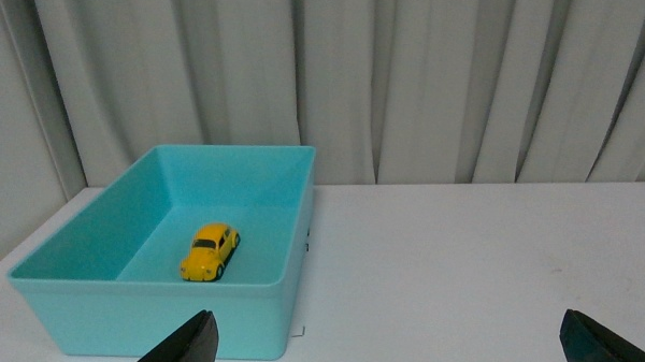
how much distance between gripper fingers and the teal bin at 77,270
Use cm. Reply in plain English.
44.4 cm, roughly.
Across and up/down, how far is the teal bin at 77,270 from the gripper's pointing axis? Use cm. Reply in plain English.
It's 28.4 cm to the left and 19.4 cm down.
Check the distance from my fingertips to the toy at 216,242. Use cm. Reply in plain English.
42.6 cm.
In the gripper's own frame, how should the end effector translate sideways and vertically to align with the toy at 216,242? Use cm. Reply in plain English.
The sideways and vertical offset from the gripper's axis to the toy at 216,242 is 15.6 cm to the left and 20.0 cm down.
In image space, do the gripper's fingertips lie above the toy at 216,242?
No.
